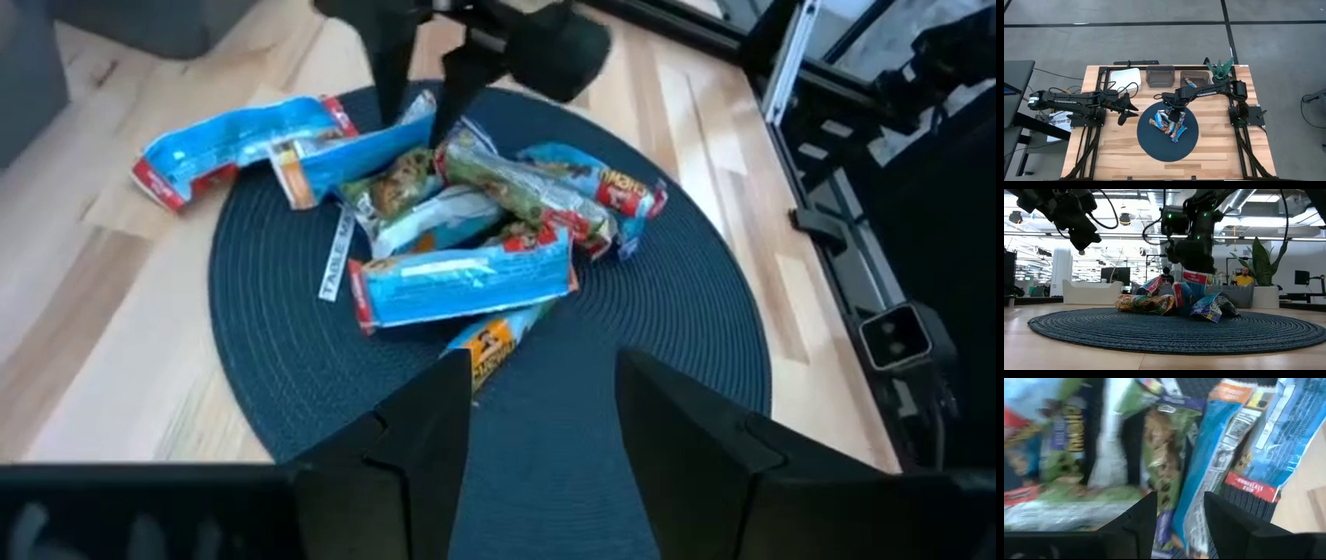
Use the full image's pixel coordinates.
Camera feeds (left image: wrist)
1. Describe the move, relative to the hand, that would put the fingertips at the blue bar at (337,156). Use cm. Leave out the unit. Use signs: + is right and down and forward.
(-11.0, -2.5, 21.3)
2. If the gripper moves 10 centimetres in the direction it points, is it still short of the bars at (465,233), or not? Yes or no?
yes
3. To grab the bars at (465,233), do I steer left or right?
left
